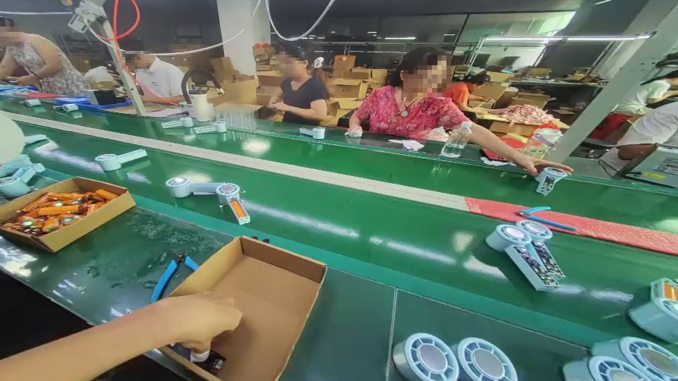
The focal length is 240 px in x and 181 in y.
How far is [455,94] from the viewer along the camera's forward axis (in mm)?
2859

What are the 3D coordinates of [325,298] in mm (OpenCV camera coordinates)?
(-27, 237, 432)

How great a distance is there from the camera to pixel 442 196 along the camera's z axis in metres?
0.775

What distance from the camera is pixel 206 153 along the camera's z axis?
2.651 feet

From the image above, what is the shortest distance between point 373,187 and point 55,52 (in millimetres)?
2850

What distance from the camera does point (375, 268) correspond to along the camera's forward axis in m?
0.508

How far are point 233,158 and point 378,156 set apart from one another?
2.666 feet

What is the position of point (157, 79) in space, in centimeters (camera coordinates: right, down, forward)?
(-125.6, -103.0, 137.0)

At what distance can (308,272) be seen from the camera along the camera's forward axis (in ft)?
1.408

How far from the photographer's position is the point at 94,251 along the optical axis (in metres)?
0.440

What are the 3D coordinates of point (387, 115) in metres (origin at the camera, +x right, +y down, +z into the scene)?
(0.231, -0.487, 1.172)

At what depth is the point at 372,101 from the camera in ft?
3.873

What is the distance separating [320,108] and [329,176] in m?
0.779

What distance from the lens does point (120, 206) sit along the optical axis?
0.501 m

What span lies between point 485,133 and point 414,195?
521 millimetres

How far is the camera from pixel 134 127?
1314mm

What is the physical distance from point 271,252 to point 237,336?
153mm
